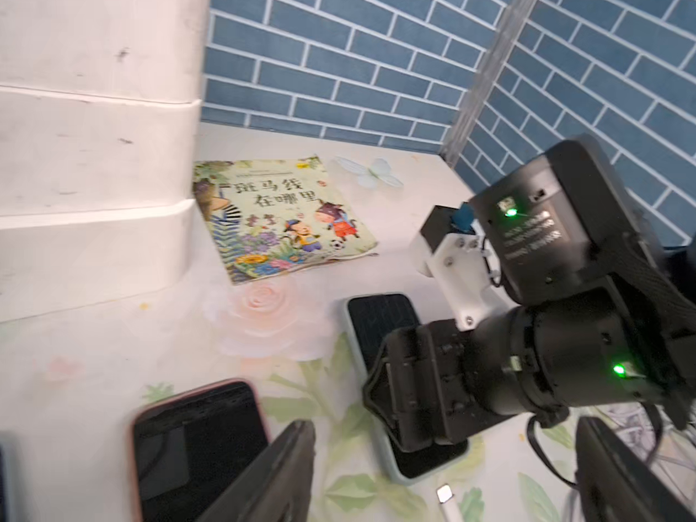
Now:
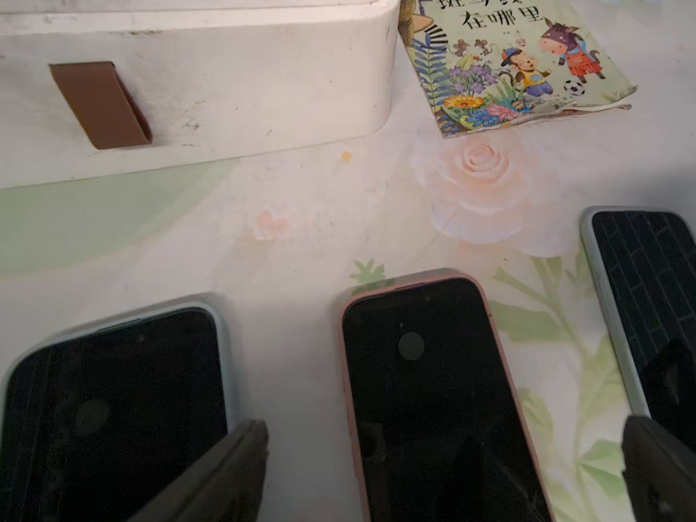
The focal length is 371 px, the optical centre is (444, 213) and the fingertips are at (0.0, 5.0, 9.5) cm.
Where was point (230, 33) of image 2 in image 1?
[53, 229]
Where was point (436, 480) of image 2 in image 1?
out of view
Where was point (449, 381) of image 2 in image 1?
[223, 458]
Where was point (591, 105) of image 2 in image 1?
[348, 255]
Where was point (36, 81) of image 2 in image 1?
out of view
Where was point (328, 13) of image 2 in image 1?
[137, 212]
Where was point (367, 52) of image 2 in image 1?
[167, 234]
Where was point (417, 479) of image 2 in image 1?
out of view
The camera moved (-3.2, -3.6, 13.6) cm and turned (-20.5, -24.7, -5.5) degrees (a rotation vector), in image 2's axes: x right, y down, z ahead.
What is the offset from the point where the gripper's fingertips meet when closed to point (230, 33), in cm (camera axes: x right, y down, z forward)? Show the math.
In image 1: (53, 229)
Lens distortion: small
Corrected for the turn = (53, 229) rotated by (20.5, 24.7, 5.5) degrees = (290, 81)
Disparity in x = 290 - 230 = 60 px
Pixels from centre = 290 - 444 = -154 px
Depth = (focal length * move right - pixels from centre * move ahead) / disparity = (371 * (-3.2) - (-154) * 13.6) / 60 = (-1187.2 - (-2094.4)) / 60 = 907.2 / 60 = 15.1 cm
Right of the camera ~ -8.7 cm
Down from the camera ~ -6.8 cm
From the fingertips = (right, down, depth) - fingertips = (-8.7, -6.8, 15.1) - (0.0, 5.0, 9.5) = (-8.7, -11.8, 5.6) cm
If I closed now, would that point be between the fingertips? no
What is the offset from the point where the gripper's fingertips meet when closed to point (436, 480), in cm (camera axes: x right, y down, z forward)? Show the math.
In image 1: out of view, so can't triangulate
Depth by eye ~ 15.0 cm
Right of the camera ~ -0.3 cm
Down from the camera ~ 10.1 cm
From the fingertips = (right, down, depth) - fingertips = (-0.3, 10.1, 15.0) - (0.0, 5.0, 9.5) = (-0.3, 5.1, 5.5) cm
If I closed now, would that point be between the fingertips? no
